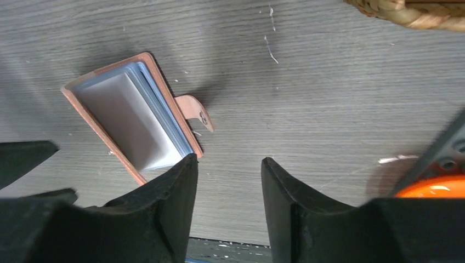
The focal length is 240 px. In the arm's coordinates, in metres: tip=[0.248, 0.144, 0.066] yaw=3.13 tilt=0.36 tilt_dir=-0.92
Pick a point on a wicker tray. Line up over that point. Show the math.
Wicker tray: at (415, 13)
Where the gripper would land: (245, 115)
Offset right in the picture ≈ 0.069 m
Offset up in the picture ≈ 0.086 m
Picture right, in the arm's axes = (cos(yaw), sin(yaw)) = (cos(3.13), sin(3.13)) = (-1.000, 0.012)
Picture up, in the arm's axes = (-sin(yaw), cos(yaw)) = (-0.012, -1.000)
Move = offset right × picture right + offset up × picture up = 0.069 × (-1.000, 0.012) + 0.086 × (-0.012, -1.000) = (-0.070, -0.085) m
Goal = tip + move = (0.248, 0.144) + (-0.070, -0.085) = (0.178, 0.059) m
Length of the move = √((-0.070)² + (-0.085)²) = 0.110 m
Already lined up (within 0.02 m)? 0.110 ≥ 0.02, so no
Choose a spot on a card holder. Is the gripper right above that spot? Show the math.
Card holder: at (120, 97)
Where the gripper would land: (245, 115)
Offset right in the picture ≈ -0.107 m
Offset up in the picture ≈ 0.009 m
Picture right, in the arm's axes = (cos(yaw), sin(yaw)) = (cos(3.13), sin(3.13)) = (-1.000, 0.012)
Picture up, in the arm's axes = (-sin(yaw), cos(yaw)) = (-0.012, -1.000)
Move = offset right × picture right + offset up × picture up = -0.107 × (-1.000, 0.012) + 0.009 × (-0.012, -1.000) = (0.107, -0.010) m
Goal = tip + move = (0.248, 0.144) + (0.107, -0.010) = (0.355, 0.134) m
Length of the move = √(0.107² + (-0.010)²) = 0.107 m
Lined up (within 0.02 m)? 0.107 ≥ 0.02, so no
